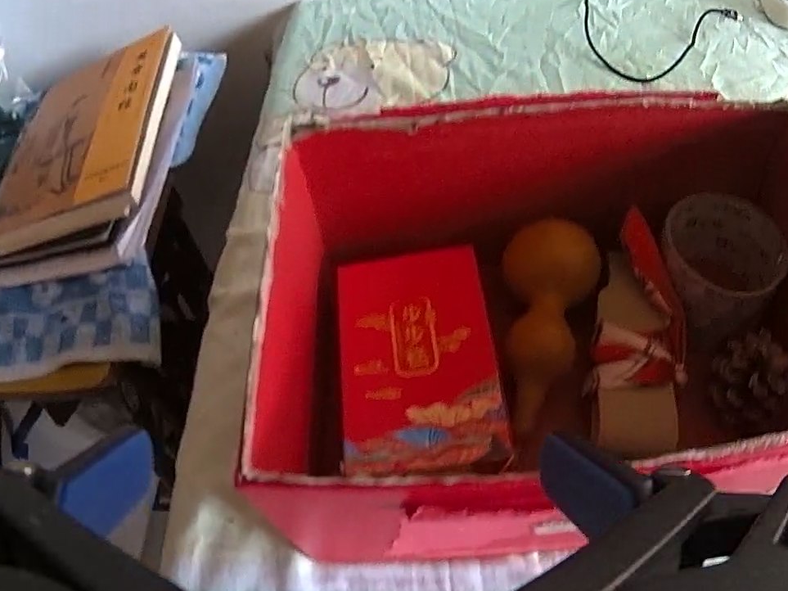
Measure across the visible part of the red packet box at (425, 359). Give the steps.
Physical size ≈ 8.1 cm
Opposite edges: (338, 364), (497, 356)
Size in pixels = √((497 - 338)² + (364 - 356)²) = 159 px
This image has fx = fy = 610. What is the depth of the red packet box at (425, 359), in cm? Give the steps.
Depth = focal length · physical size / size in pixels = 610 · 8.1 / 159 = 31.1 cm
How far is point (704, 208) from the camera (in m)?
0.333
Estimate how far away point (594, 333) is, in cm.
32.3
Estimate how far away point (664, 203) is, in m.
0.337
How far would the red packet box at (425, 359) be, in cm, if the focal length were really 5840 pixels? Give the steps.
Depth = focal length · physical size / size in pixels = 5840 · 8.1 / 159 = 297.5 cm
